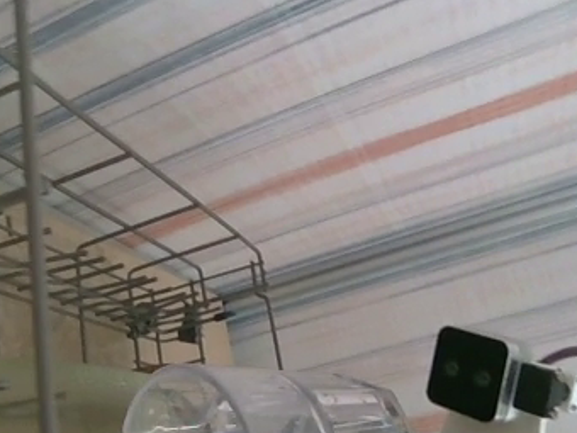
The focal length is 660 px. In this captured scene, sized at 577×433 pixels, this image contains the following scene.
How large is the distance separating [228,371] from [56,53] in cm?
35.5

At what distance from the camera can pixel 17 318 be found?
528 millimetres

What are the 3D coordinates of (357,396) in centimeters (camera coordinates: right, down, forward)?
(2.5, 6.7, 24.4)

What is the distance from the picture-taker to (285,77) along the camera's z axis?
585 millimetres

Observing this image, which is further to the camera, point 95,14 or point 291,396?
point 95,14

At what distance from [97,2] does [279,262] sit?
595 millimetres

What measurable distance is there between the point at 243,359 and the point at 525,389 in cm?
75.8

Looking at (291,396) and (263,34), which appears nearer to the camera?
(291,396)

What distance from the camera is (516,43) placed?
618 mm

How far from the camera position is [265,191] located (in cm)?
77.6

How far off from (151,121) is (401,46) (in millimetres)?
226

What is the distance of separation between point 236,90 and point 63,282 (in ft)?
0.765

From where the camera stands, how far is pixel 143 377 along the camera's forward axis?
38.6cm

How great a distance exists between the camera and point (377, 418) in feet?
0.794

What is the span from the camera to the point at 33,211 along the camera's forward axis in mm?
190

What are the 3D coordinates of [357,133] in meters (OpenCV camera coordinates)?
(0.070, -0.085, 0.701)

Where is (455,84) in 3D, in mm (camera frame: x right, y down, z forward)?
(159, -126, 658)

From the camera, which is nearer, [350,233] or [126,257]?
[126,257]

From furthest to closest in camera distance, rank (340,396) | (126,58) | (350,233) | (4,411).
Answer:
(350,233) → (126,58) → (4,411) → (340,396)

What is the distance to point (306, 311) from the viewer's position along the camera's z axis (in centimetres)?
103.8

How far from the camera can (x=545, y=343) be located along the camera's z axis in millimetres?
924

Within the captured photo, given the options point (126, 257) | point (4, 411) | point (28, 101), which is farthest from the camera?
point (126, 257)

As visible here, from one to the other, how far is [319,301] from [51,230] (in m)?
0.505
